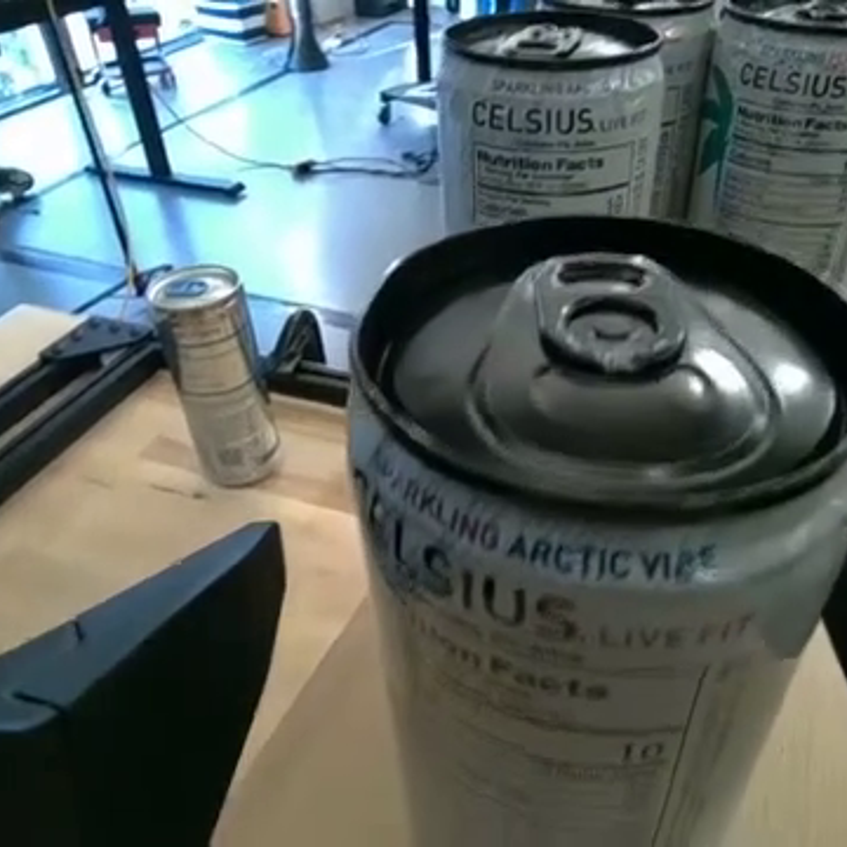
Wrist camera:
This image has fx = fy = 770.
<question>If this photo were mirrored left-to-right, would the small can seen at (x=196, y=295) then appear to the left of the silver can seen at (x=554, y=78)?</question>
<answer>no</answer>
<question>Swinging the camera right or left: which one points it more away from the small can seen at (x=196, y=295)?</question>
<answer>right</answer>
